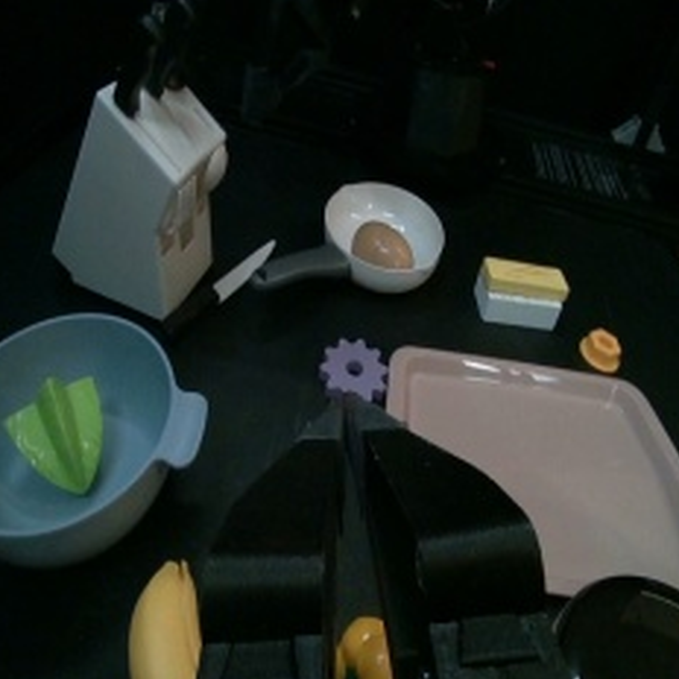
What's the range from the camera to the point at (226, 261) (inches)? Answer: 17.8 inches, roughly.
Compare the depth of the point at (551, 384) and the point at (598, 677). Which is farther? Answer: It's the point at (551, 384).
how far behind the point at (264, 601), depth-wise, is the point at (144, 390) (inches)? Answer: About 9.4 inches further away.
Depth to the point at (557, 387), please. Measure in inches. Answer: The depth is 15.6 inches.
Depth estimate for the point at (466, 589), please. Measure in inches. Answer: 2.8 inches or so.
How far off is the point at (551, 384) from the point at (466, 589) (inches)? Answer: Roughly 14.4 inches.
What distance separates the point at (557, 387) from the point at (144, 390) (inches)? Answer: 13.1 inches or so.
